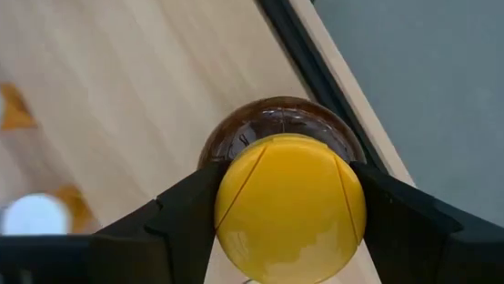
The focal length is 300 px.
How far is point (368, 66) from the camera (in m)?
1.078
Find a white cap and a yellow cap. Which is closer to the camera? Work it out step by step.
White cap: at (37, 216), depth ≈ 21.2 cm
Yellow cap: at (290, 207), depth ≈ 8.5 cm
Comparison: 8.5 < 21.2
Closer: yellow cap
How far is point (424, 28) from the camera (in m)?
1.075
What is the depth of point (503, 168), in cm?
110.0
